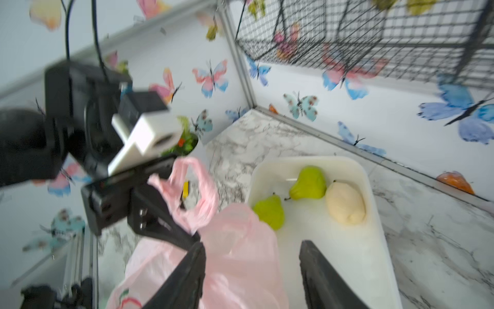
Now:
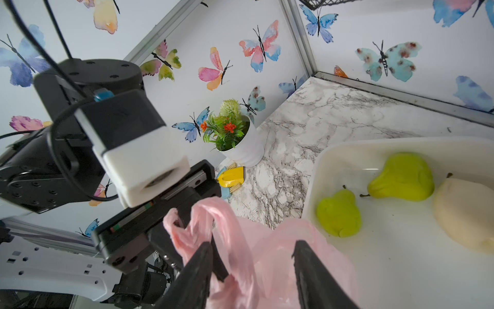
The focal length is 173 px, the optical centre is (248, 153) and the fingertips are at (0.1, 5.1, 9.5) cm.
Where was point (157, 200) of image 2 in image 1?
[139, 171]
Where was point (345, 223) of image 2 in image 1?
[274, 218]
